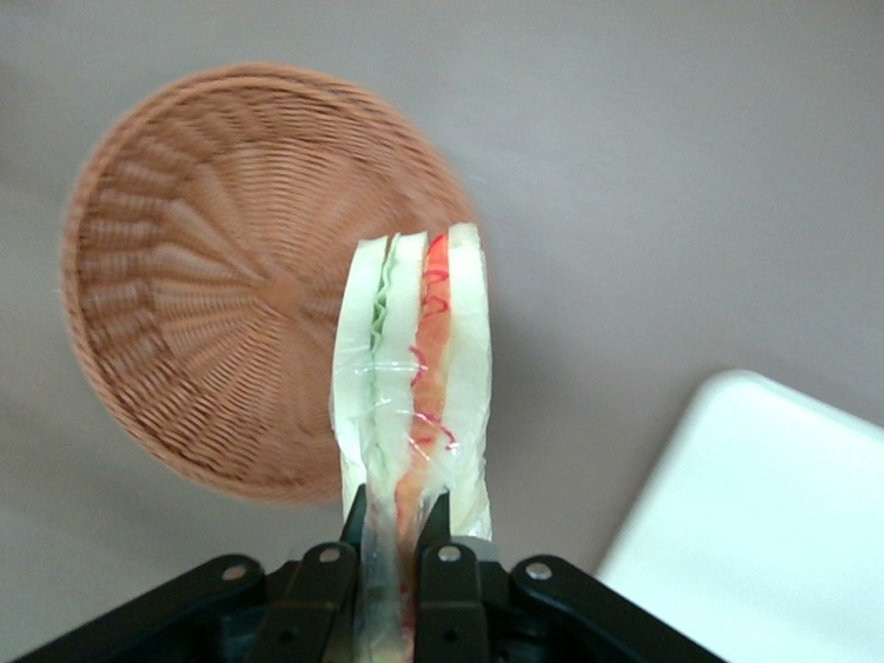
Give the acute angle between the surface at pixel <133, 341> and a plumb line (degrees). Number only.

33

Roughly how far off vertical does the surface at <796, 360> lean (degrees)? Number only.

90

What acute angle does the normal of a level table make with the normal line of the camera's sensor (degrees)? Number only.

11

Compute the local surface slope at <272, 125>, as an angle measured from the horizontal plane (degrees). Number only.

60

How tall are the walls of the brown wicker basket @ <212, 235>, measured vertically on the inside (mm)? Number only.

49

